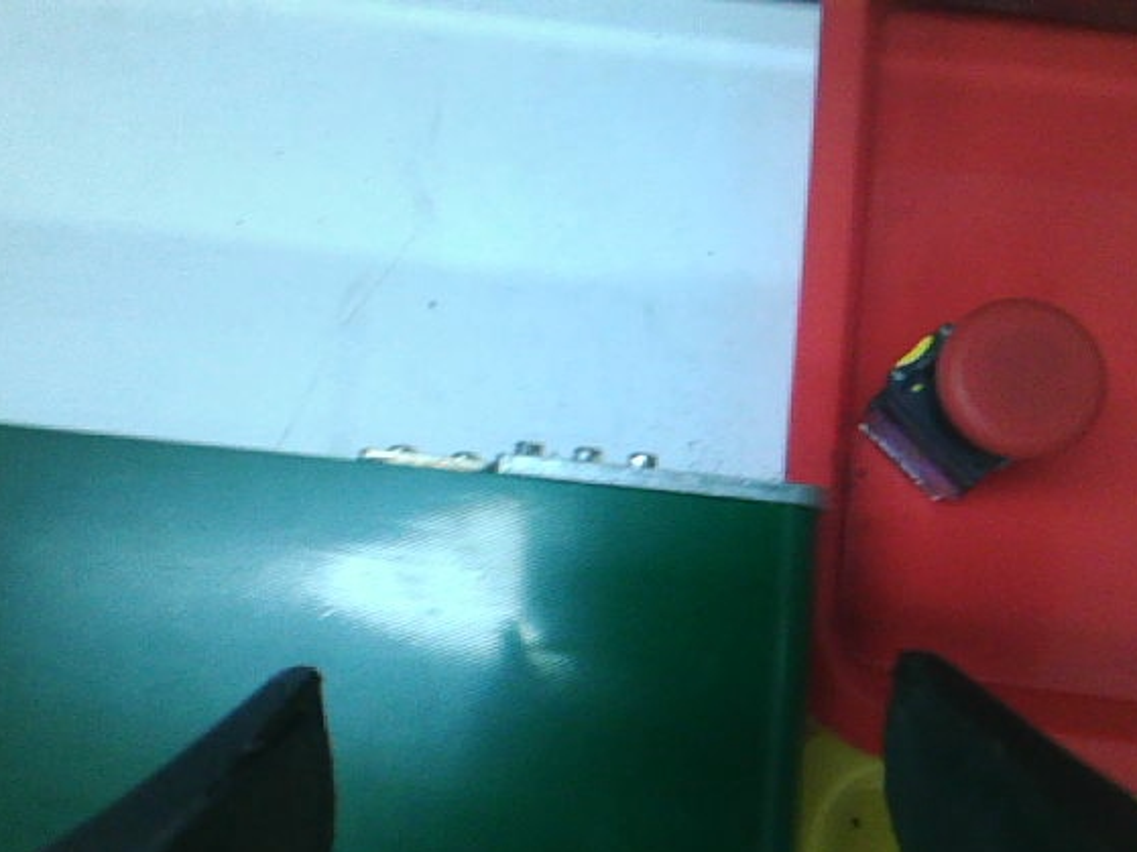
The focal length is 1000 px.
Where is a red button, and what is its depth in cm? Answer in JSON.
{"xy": [1020, 371], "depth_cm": 23.1}
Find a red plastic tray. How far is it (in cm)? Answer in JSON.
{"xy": [1072, 167], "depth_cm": 31.6}
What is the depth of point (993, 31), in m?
0.322
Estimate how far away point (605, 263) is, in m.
0.317
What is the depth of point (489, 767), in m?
0.228
